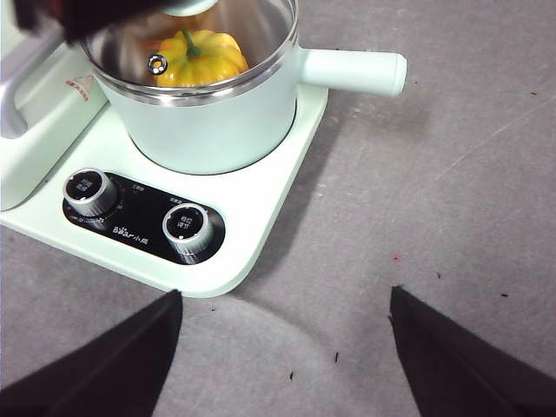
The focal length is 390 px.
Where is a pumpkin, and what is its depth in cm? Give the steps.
Pixel: (199, 58)
Edges: (165, 58), (242, 55)
Apparent size = sqrt((242 - 165)^2 + (58 - 55)^2) = 77 px
True size ≈ 6.2 cm
Distance = focal length * true size / apparent size = 390 * 6.2 / 77 = 31.4 cm
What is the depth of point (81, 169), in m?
0.300
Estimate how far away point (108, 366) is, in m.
0.081
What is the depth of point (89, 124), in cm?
34.8
